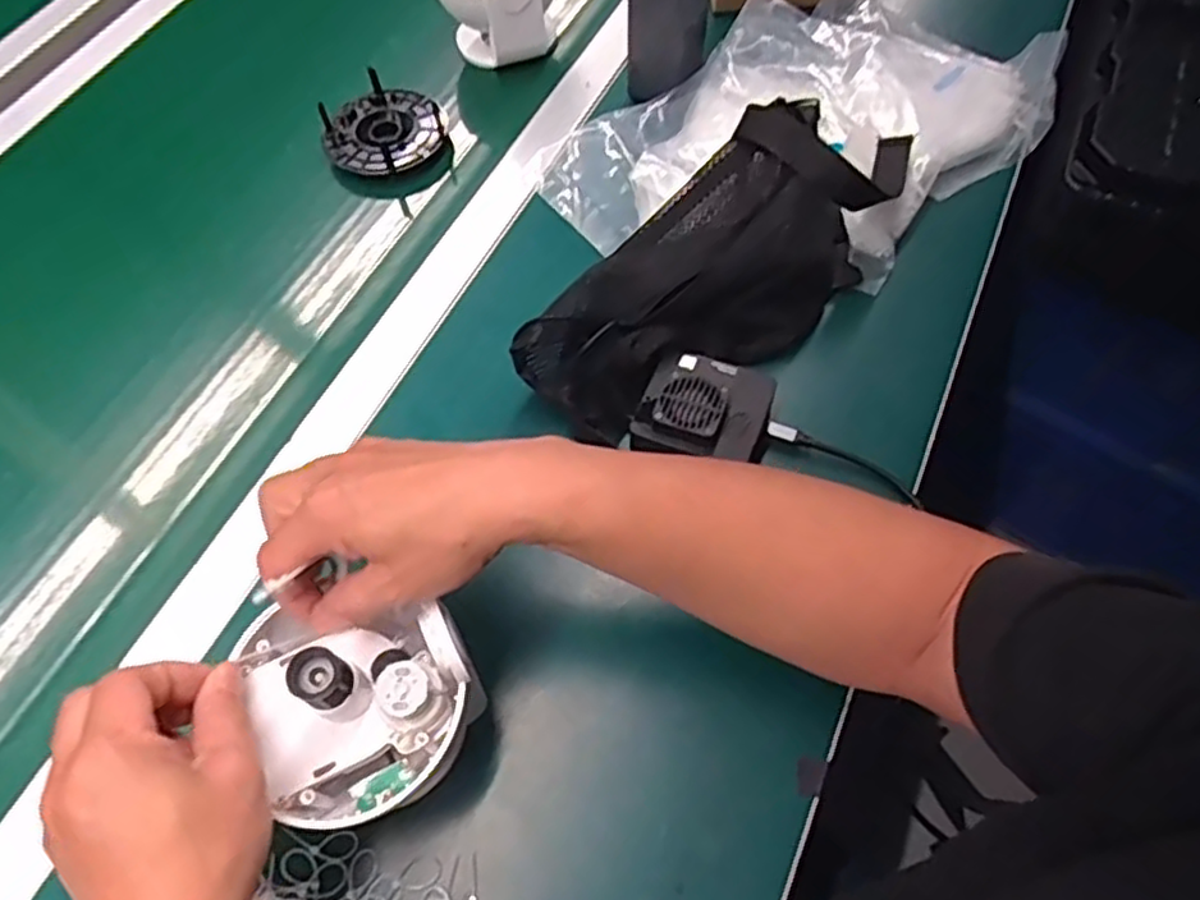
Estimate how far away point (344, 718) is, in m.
0.355
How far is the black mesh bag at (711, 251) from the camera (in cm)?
54.6
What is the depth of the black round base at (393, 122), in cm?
67.5
